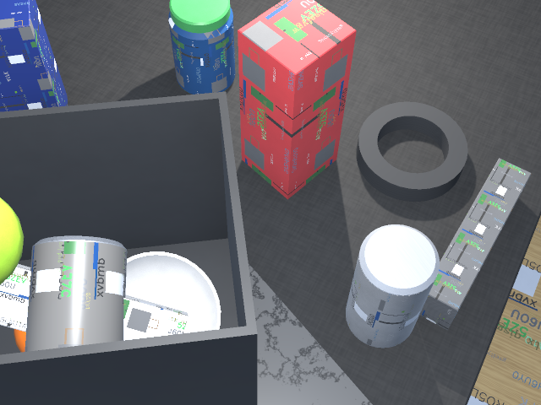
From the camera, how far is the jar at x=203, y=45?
78.2 cm.
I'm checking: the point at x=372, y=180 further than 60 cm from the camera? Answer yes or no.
Yes.
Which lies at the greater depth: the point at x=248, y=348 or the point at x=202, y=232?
The point at x=202, y=232.
